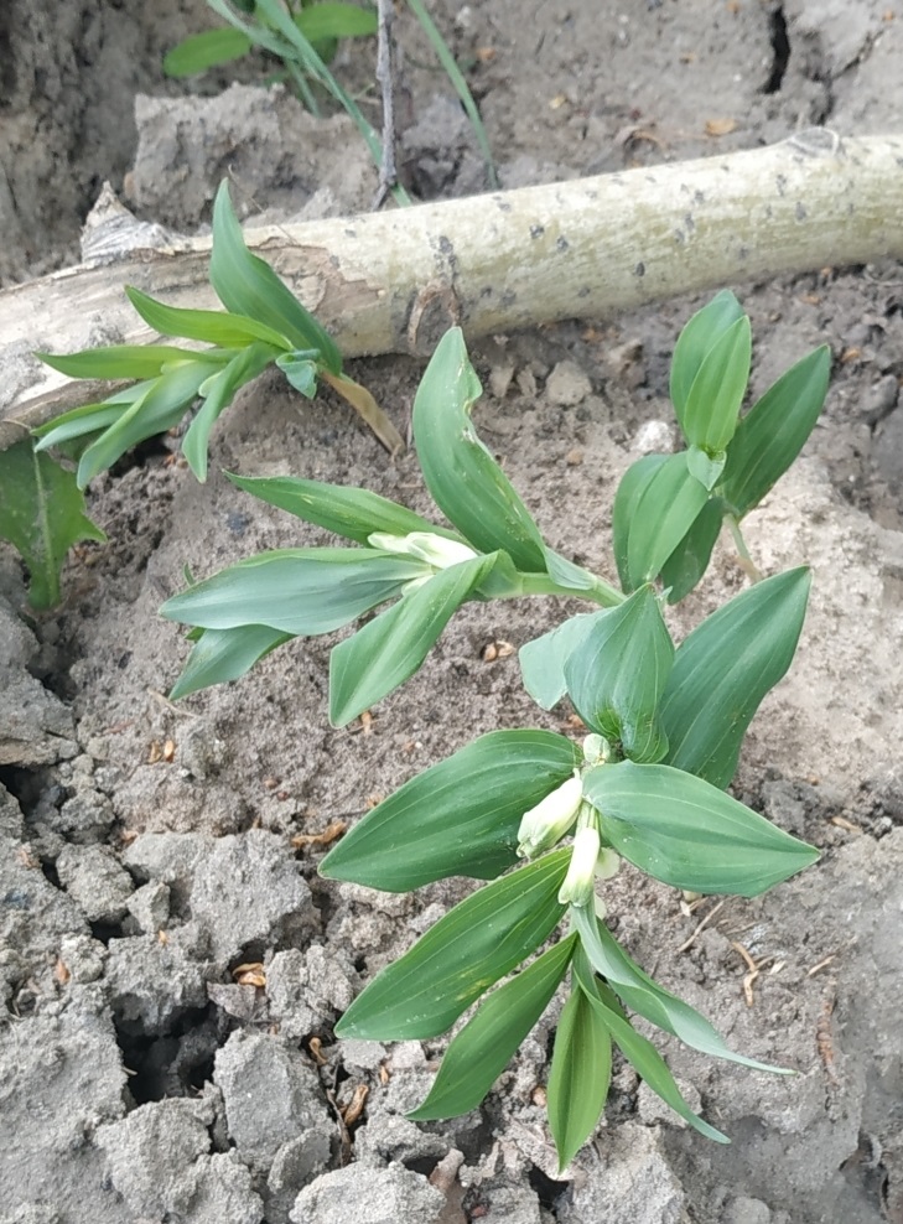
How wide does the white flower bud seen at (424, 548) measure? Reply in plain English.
I'd estimate 8 mm.

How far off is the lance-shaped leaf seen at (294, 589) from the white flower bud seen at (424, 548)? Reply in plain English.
I'd say 39 mm.

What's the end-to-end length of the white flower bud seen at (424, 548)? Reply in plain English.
31 mm end to end.

